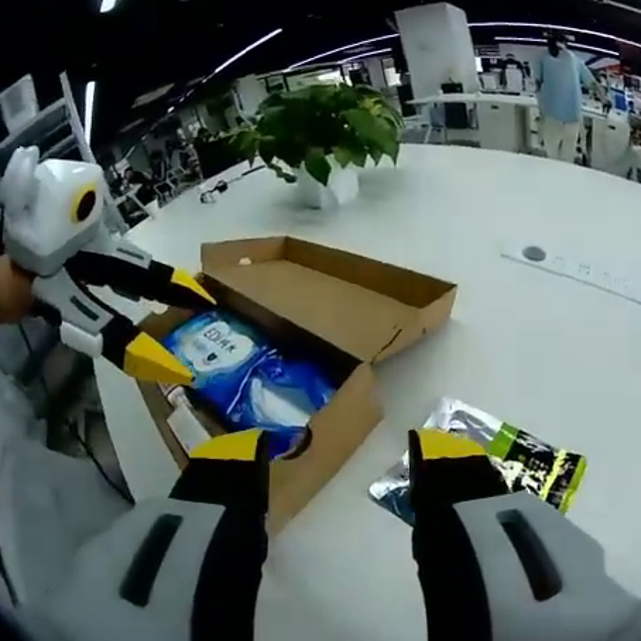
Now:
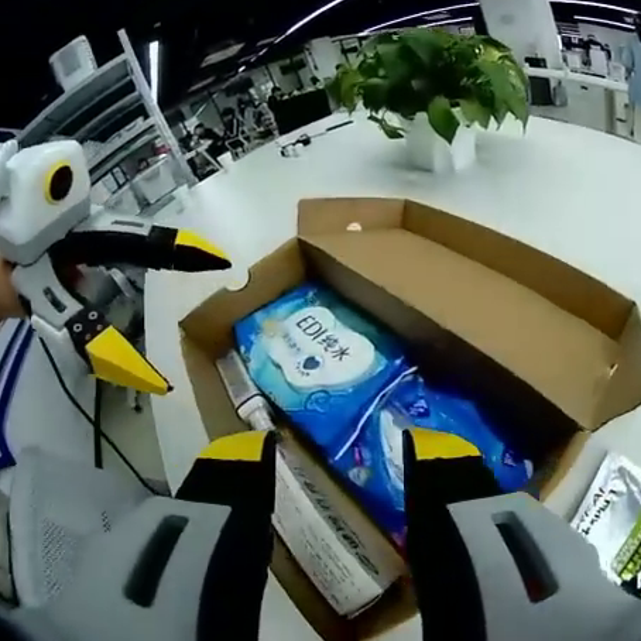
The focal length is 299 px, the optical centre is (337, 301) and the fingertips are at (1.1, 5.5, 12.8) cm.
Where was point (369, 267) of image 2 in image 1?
[253, 290]
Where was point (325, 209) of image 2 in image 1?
[223, 249]
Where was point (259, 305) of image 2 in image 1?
[178, 324]
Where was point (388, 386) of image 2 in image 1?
[257, 362]
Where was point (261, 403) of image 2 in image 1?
[181, 390]
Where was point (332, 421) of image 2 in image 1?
[224, 390]
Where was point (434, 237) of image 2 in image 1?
[307, 263]
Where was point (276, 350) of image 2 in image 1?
[189, 352]
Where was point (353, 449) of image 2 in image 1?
[236, 404]
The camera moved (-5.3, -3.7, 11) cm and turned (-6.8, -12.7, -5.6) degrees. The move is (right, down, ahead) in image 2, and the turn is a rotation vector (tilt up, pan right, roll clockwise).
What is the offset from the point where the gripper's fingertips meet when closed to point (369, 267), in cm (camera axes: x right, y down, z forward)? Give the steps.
Same point in image 1: (253, 290)
Lens distortion: too large to triangulate
Depth ~ 23.9 cm
Right of the camera = (x - centre x) * depth / focal length = (369 - 337) * 23.9 / 299 = 2.6 cm
Down from the camera = (y - centre y) * depth / focal length = (267 - 301) * 23.9 / 299 = -2.7 cm
From the fingertips = (right, down, depth) - fingertips = (2.6, -2.7, 23.9) - (1.1, 5.5, 12.8) = (1.5, -8.2, 11.1) cm
Is that point where the fingertips would close? no
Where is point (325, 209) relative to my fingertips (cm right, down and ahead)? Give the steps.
Same point in image 1: (223, 249)
Lens distortion: too large to triangulate
Depth ~ 30.9 cm
Right of the camera ~ -1.3 cm
Down from the camera ~ -9.8 cm
From the fingertips = (right, down, depth) - fingertips = (-1.3, -9.8, 30.9) - (1.1, 5.5, 12.8) = (-2.4, -15.3, 18.1) cm
Is that point where the fingertips would close? no
